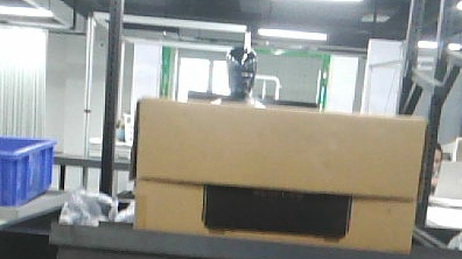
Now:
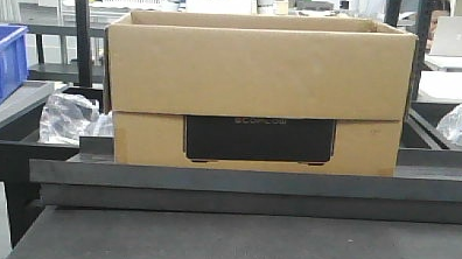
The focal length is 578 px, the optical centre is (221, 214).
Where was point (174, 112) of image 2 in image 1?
[195, 180]
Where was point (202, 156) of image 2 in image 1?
[220, 227]
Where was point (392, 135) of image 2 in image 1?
[407, 216]
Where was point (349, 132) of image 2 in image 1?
[364, 209]
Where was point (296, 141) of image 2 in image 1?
[312, 217]
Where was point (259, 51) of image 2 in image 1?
[278, 128]
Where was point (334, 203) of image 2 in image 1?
out of view
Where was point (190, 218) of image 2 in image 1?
out of view
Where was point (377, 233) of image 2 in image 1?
out of view
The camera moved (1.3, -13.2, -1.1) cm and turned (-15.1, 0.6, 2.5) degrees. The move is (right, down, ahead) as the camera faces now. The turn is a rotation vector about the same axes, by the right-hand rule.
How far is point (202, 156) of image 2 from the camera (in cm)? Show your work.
In image 1: (220, 227)
Lens distortion: small
Without the rotation = (220, 227) rotated by (15.1, -0.6, -2.5) degrees = (211, 72)
Disparity in y = 72 - 156 = -84 px
Pixels from centre = 72 - 214 = -142 px
Depth = (focal length * move down - pixels from centre * move ahead) / disparity = (578 * (-13.2) - (-142) * (-1.1)) / (-84) = (-7629.6 - 156.2) / (-84) = -7785.8 / (-84) = 92.7 cm
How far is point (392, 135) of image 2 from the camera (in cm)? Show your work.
In image 1: (407, 216)
Lens distortion: small
Without the rotation = (407, 216) rotated by (15.1, -0.6, -2.5) degrees = (403, 52)
Disparity in y = 52 - 135 = -83 px
Pixels from centre = 52 - 214 = -162 px
Depth = (focal length * move down - pixels from centre * move ahead) / disparity = (578 * (-13.2) - (-162) * (-1.1)) / (-83) = (-7629.6 - 178.2) / (-83) = -7807.8 / (-83) = 94.1 cm
